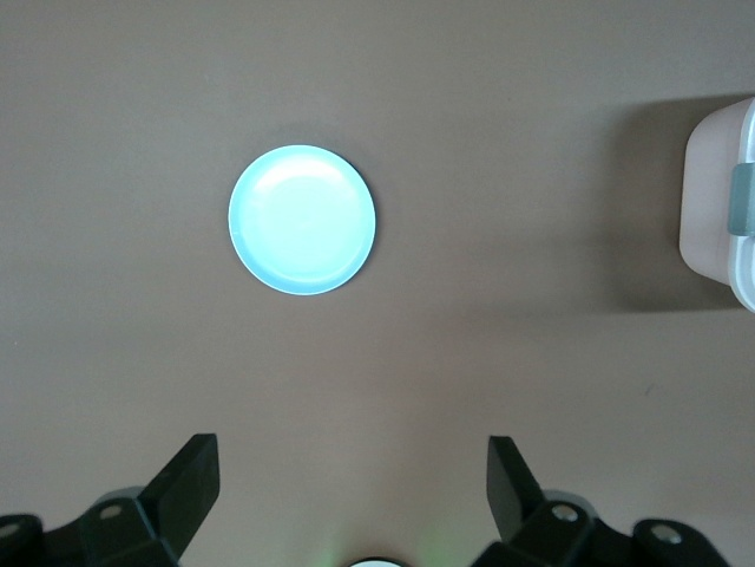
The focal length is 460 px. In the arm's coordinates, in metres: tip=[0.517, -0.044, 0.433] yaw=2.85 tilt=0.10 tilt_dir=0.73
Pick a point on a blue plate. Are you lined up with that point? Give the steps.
Blue plate: pixel (302, 209)
Going straight down, the gripper lands at: (391, 277)
Gap right in the image ~ -0.109 m
Gap up in the image ~ 0.091 m
Image right, in the arm's axes = (cos(yaw), sin(yaw)) = (cos(2.85), sin(2.85)) = (-0.958, 0.287)
Image up, in the arm's axes = (-sin(yaw), cos(yaw)) = (-0.287, -0.958)
Move = gap right * image right + gap up * image up = -0.109 * (-0.958, 0.287) + 0.091 * (-0.287, -0.958) = (0.078, -0.118) m
New position = tip + move = (0.517, -0.044) + (0.078, -0.118) = (0.595, -0.162) m
Distance to move = sqrt(0.078**2 + (-0.118)**2) = 0.141 m
Lined up (within 0.02 m)? 0.141 >= 0.02, so no
